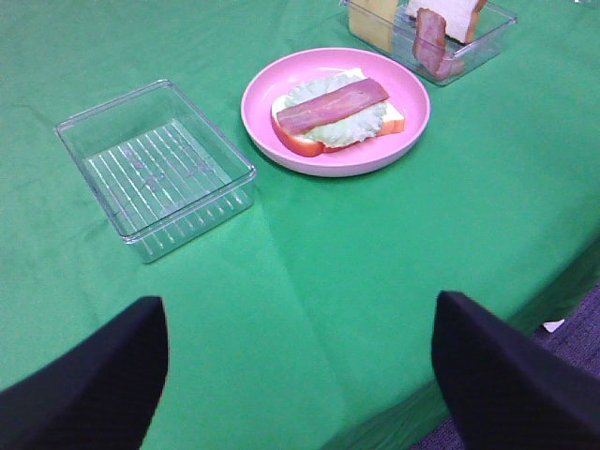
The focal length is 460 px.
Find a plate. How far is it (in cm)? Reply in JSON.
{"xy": [298, 67], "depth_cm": 58.2}
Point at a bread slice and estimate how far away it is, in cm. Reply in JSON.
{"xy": [455, 14], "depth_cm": 62.4}
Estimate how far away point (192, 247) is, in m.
0.438
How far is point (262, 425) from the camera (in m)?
0.336
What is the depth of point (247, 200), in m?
0.456
